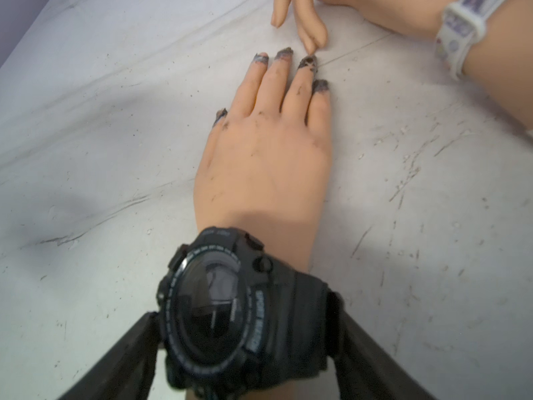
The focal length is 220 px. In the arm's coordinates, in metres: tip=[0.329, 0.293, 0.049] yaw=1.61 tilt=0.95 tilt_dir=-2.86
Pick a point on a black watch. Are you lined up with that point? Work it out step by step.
Black watch: at (242, 317)
Where the gripper would land if lowered vertically: (243, 323)
Error right in the image ≈ 0.008 m
Error up in the image ≈ 0.003 m
Image right, in the arm's axes = (cos(yaw), sin(yaw)) = (cos(1.61), sin(1.61)) = (-0.039, 0.999)
Image up, in the arm's axes = (-sin(yaw), cos(yaw)) = (-0.999, -0.039)
Move = error right · image right + error up · image up = 0.008 · (-0.039, 0.999) + 0.003 · (-0.999, -0.039) = (-0.003, 0.008) m
New position = tip + move = (0.329, 0.293) + (-0.003, 0.008) = (0.326, 0.301) m
Distance to move = √((-0.003)² + 0.008²) = 0.009 m
Lined up (within 0.02 m)? 0.009 < 0.02, so yes
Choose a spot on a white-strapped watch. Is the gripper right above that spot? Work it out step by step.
White-strapped watch: at (466, 14)
Where the gripper would land if lowered vertically: (243, 323)
Error right in the image ≈ 0.105 m
Error up in the image ≈ 0.109 m
Image right, in the arm's axes = (cos(yaw), sin(yaw)) = (cos(1.61), sin(1.61)) = (-0.039, 0.999)
Image up, in the arm's axes = (-sin(yaw), cos(yaw)) = (-0.999, -0.039)
Move = error right · image right + error up · image up = 0.105 · (-0.039, 0.999) + 0.109 · (-0.999, -0.039) = (-0.113, 0.101) m
New position = tip + move = (0.329, 0.293) + (-0.113, 0.101) = (0.216, 0.394) m
Distance to move = √((-0.113)² + 0.101²) = 0.152 m
Lined up (within 0.02 m)? 0.152 ≥ 0.02, so no
